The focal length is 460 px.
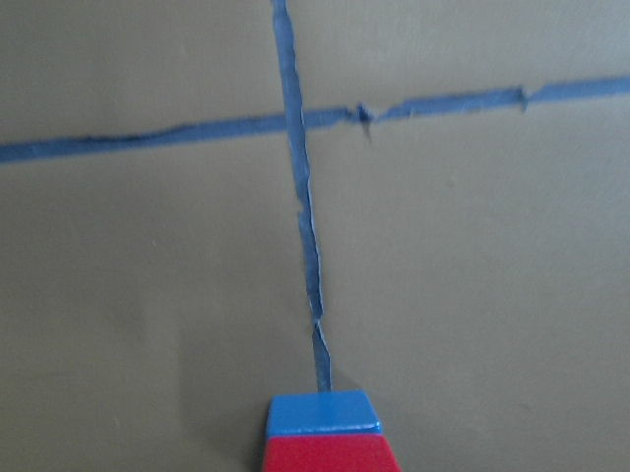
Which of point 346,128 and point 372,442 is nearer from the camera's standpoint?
point 372,442

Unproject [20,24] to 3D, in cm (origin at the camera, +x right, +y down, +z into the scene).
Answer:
(-15.3, -11.1, 23.6)

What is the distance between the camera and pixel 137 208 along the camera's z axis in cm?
23.8

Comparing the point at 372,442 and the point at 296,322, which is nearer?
the point at 372,442

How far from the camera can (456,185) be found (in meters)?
0.25

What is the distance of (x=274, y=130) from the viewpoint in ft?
0.79

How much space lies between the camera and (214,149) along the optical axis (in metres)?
0.24

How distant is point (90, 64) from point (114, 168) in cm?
5.6

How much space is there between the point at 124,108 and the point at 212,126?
0.150ft

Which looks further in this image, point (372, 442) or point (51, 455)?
point (51, 455)

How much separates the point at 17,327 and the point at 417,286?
0.21 m

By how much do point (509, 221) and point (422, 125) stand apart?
71mm

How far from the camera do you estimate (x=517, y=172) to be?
0.819 feet

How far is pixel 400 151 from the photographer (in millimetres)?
246

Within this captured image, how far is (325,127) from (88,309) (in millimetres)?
155

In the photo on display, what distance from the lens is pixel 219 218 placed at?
0.24 m

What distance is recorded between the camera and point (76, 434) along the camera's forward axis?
0.23 m

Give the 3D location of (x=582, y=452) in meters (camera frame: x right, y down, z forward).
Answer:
(0.146, 0.118, 0.250)

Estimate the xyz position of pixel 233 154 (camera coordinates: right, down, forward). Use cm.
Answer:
(-4.3, -4.4, 24.1)

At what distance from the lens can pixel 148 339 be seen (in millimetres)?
237
